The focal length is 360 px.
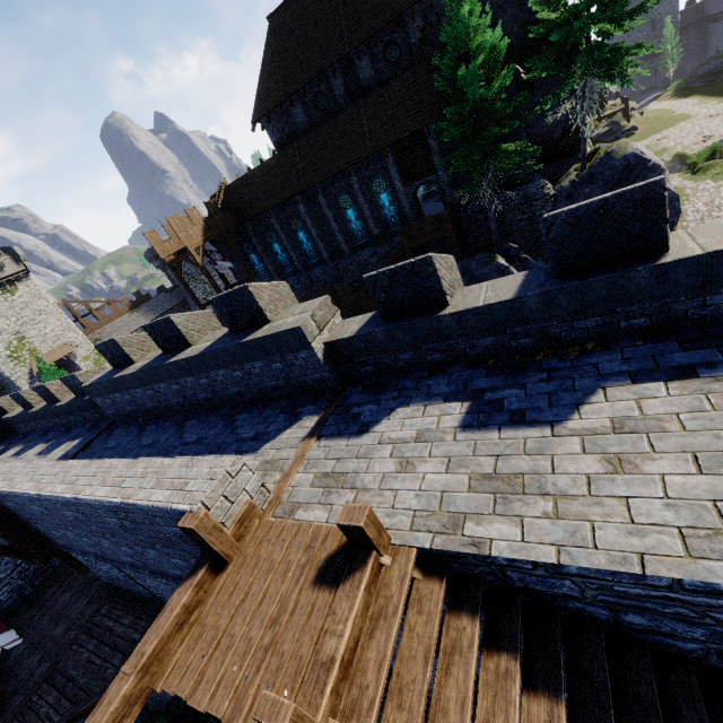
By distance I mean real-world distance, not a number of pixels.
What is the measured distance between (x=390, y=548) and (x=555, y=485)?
1976mm

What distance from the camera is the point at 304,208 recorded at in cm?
2855

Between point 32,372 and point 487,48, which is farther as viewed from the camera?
point 32,372

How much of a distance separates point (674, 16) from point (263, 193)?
88375 millimetres

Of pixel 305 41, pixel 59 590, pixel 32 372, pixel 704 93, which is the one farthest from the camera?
pixel 704 93

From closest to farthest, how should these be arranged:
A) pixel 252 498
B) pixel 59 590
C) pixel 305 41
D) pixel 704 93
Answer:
pixel 252 498
pixel 59 590
pixel 305 41
pixel 704 93

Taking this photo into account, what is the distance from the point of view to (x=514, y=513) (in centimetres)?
389

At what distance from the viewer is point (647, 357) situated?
4844 mm

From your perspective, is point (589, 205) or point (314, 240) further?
point (314, 240)

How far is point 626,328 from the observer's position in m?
5.25

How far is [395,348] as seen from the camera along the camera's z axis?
22.8 ft

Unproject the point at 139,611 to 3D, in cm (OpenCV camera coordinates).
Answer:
(-817, 921, 1330)

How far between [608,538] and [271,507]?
4366 mm

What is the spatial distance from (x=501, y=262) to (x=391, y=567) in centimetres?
2060

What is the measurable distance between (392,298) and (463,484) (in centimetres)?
351

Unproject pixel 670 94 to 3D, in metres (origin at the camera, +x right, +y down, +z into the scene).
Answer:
(52.27, -45.20, 61.16)

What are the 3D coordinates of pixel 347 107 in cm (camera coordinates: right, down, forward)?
(-102, -1838, 2620)

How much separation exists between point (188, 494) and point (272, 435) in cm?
249

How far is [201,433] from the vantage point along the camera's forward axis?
29.8ft

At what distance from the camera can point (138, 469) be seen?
21.1 ft

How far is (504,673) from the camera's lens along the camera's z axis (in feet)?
10.9

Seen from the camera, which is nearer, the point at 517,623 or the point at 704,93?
the point at 517,623

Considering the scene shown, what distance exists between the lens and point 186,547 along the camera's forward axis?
5.77 metres
